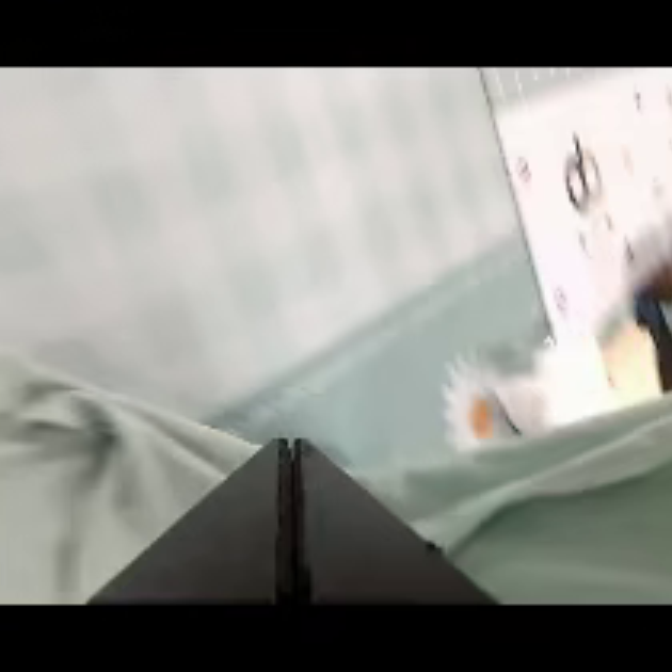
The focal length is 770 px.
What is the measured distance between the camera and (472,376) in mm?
711

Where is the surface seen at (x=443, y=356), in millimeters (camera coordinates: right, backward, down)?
(94, -681, 18)

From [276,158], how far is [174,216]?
105 millimetres

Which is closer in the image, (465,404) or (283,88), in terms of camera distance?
(283,88)

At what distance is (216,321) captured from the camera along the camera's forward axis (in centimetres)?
49.5

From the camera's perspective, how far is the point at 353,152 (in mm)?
612

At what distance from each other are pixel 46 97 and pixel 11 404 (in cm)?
16.8

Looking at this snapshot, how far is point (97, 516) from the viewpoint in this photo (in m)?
0.422

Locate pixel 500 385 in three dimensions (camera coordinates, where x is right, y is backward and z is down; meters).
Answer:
(0.158, -0.747, 0.048)

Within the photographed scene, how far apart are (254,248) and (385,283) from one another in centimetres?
14.3

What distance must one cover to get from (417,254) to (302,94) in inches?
6.78

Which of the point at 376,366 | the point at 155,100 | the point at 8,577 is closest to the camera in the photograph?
the point at 8,577

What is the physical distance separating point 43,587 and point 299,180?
32.3 centimetres

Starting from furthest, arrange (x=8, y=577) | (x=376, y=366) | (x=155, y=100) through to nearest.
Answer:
(x=376, y=366)
(x=155, y=100)
(x=8, y=577)

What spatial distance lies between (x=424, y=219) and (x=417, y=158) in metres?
0.054

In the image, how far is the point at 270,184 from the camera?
1.770 ft

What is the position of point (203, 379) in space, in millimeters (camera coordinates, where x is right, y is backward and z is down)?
(-84, -483, 27)

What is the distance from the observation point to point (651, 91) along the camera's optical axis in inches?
43.47

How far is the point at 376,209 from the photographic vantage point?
628 mm

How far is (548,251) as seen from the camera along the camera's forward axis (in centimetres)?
83.8

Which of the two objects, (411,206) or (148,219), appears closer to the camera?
(148,219)

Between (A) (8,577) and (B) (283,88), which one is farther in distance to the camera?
(B) (283,88)

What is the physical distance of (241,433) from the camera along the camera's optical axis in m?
0.503
